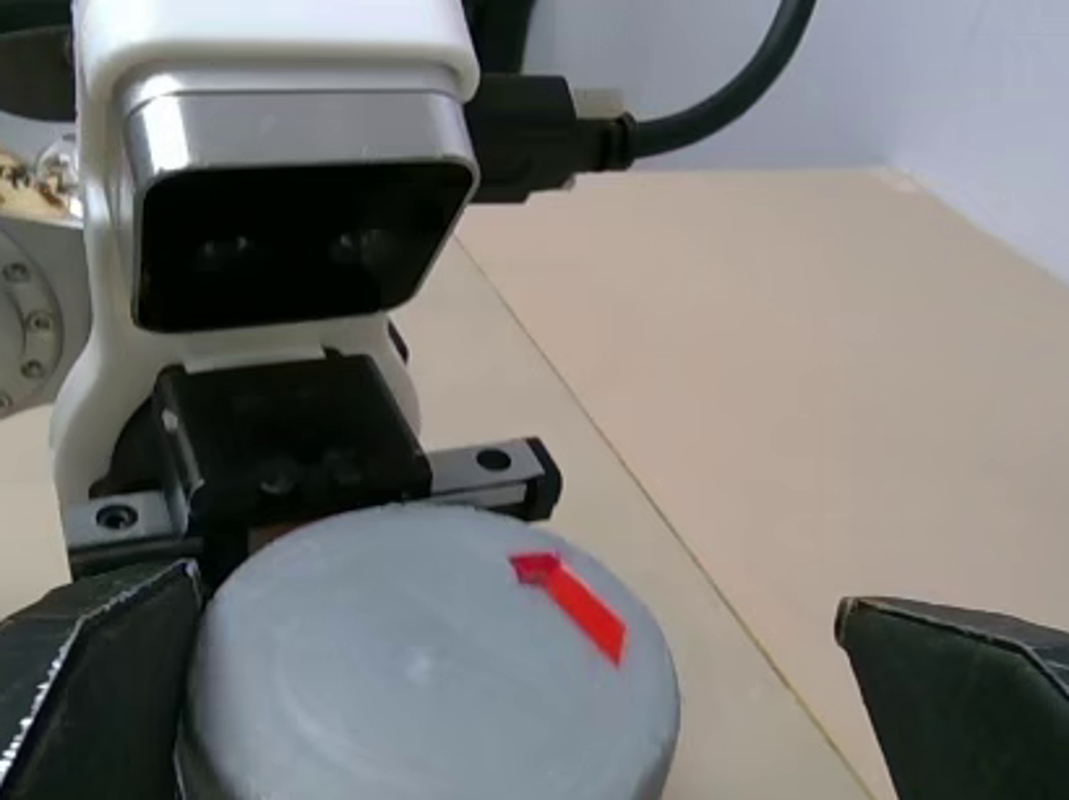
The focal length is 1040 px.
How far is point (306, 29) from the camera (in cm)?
11.2
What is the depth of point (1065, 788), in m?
0.070
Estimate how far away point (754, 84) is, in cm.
15.5
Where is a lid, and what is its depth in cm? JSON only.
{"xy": [431, 681], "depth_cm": 9.6}
